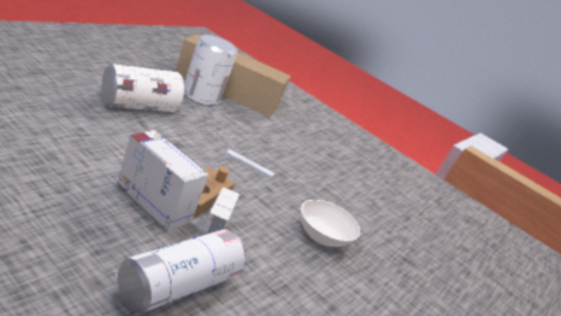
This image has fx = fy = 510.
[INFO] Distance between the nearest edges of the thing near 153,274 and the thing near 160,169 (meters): 0.051 metres
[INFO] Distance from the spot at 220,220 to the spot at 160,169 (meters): 0.092 metres
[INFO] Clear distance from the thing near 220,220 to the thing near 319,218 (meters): 0.097 metres
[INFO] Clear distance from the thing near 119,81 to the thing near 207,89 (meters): 0.052 metres
